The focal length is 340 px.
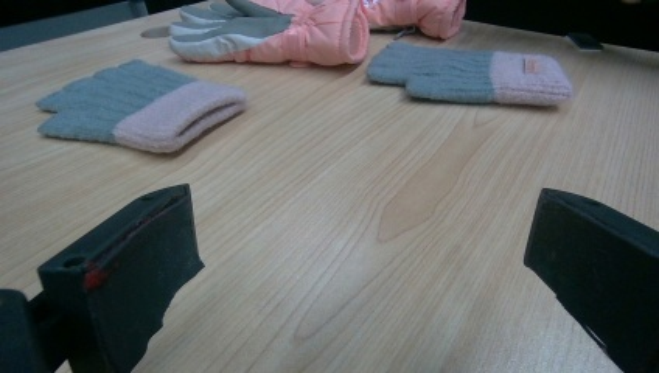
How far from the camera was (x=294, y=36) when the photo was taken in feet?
0.98

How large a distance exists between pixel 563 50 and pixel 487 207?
27.4 cm

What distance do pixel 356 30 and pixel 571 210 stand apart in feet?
0.92

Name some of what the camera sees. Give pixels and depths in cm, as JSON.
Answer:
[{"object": "pink cuff", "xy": [177, 117], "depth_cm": 22.0}]

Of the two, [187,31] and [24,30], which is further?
[24,30]

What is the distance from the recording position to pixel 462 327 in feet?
0.42

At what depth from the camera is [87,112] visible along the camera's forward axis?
0.808ft

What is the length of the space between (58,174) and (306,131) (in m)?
0.16

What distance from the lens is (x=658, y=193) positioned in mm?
181

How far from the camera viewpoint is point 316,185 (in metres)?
0.19

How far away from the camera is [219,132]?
236 mm

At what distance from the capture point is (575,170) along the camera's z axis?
0.20 meters

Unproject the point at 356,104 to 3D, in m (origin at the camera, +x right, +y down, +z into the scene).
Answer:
(0.021, -0.064, 0.263)

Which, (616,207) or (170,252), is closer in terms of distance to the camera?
(170,252)

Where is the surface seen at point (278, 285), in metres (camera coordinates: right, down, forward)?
(-0.022, 0.042, 0.144)

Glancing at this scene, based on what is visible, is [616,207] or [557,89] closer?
[616,207]

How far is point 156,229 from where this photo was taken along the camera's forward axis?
72 mm

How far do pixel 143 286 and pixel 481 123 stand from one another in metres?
0.23
